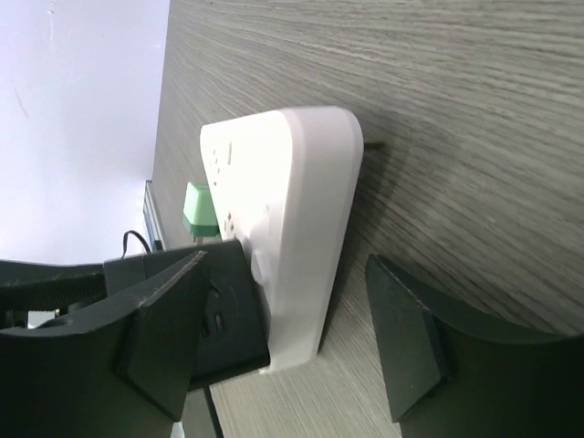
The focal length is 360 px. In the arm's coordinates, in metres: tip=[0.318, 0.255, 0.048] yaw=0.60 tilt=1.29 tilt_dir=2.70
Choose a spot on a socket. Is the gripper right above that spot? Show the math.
Socket: pixel (306, 219)
Going straight down, the gripper lands at: (286, 261)
Error right in the picture ≈ 0.019 m
Error up in the picture ≈ 0.016 m
Picture right, in the arm's axes = (cos(yaw), sin(yaw)) = (cos(0.60), sin(0.60)) = (0.825, 0.565)
Picture up, in the arm's axes = (-sin(yaw), cos(yaw)) = (-0.565, 0.825)
Move = error right × picture right + error up × picture up = 0.019 × (0.825, 0.565) + 0.016 × (-0.565, 0.825) = (0.007, 0.024) m
Goal = tip + move = (0.318, 0.255) + (0.007, 0.024) = (0.325, 0.279) m
Length of the move = √(0.007² + 0.024²) = 0.025 m
Lined up (within 0.02 m)? 0.025 ≥ 0.02, so no
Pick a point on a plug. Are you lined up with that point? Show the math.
Plug: pixel (228, 315)
Going straight down, the gripper lands at: (286, 261)
Error right in the picture ≈ -0.016 m
Error up in the picture ≈ -0.023 m
Picture right, in the arm's axes = (cos(yaw), sin(yaw)) = (cos(0.60), sin(0.60)) = (0.825, 0.565)
Picture up, in the arm's axes = (-sin(yaw), cos(yaw)) = (-0.565, 0.825)
Move = error right × picture right + error up × picture up = -0.016 × (0.825, 0.565) + (-0.023) × (-0.565, 0.825) = (0.000, -0.028) m
Goal = tip + move = (0.318, 0.255) + (0.000, -0.028) = (0.318, 0.227) m
Length of the move = √(0.000² + (-0.028)²) = 0.028 m
Lined up (within 0.02 m)? 0.028 ≥ 0.02, so no
